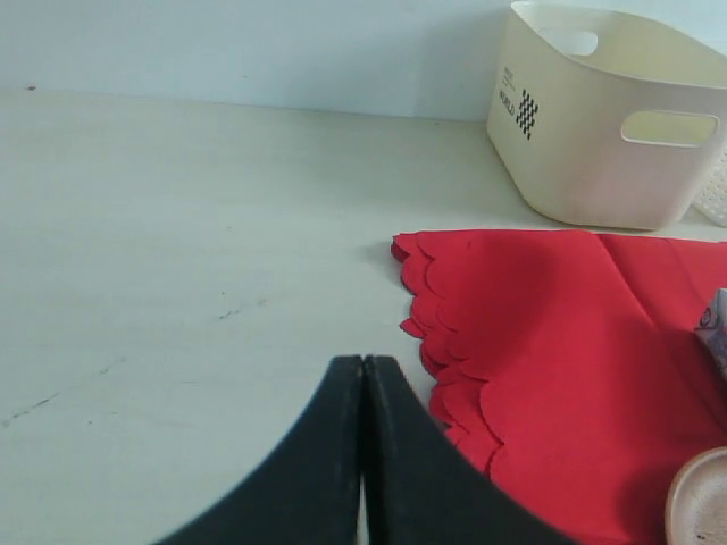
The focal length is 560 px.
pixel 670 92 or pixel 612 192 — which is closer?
pixel 670 92

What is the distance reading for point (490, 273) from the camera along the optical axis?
0.423 m

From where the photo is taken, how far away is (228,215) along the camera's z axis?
1.530 ft

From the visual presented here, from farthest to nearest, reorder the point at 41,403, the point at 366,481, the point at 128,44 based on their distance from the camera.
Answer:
1. the point at 128,44
2. the point at 41,403
3. the point at 366,481

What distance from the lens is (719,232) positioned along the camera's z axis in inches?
20.90

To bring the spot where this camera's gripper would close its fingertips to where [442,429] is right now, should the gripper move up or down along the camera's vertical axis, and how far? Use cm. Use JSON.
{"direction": "down", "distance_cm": 7.0}

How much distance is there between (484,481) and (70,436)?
0.279 m

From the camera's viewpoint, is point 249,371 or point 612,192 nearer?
point 249,371

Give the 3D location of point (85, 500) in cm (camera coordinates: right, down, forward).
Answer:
(-12.9, 11.8, 26.3)

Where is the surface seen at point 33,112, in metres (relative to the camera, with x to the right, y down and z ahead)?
(-0.336, -0.138, 0.579)

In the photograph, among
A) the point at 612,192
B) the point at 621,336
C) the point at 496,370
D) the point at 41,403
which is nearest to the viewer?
the point at 41,403

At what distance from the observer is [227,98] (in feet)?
2.123

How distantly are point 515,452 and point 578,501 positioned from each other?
37mm

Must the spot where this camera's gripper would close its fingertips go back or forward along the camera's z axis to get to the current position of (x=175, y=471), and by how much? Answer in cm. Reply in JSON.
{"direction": "forward", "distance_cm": 16.0}

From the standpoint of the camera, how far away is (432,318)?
1.265 ft

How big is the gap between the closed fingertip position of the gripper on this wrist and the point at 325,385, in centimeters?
2.3

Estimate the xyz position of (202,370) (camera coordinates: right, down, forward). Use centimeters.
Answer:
(-9.4, 7.3, 33.2)

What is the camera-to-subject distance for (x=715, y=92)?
1.329 feet

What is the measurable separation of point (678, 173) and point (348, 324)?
30.2 centimetres

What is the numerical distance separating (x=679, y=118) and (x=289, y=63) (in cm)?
39.2

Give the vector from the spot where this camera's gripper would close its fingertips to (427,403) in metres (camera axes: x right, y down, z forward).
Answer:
(0.037, 0.060, 0.209)

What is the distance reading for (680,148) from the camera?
44.0 cm

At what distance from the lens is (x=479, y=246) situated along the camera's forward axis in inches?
17.59

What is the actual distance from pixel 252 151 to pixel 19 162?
203 millimetres

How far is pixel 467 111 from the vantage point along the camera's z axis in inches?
26.70

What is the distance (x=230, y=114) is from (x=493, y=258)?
1.157 ft

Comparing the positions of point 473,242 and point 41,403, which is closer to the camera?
point 41,403
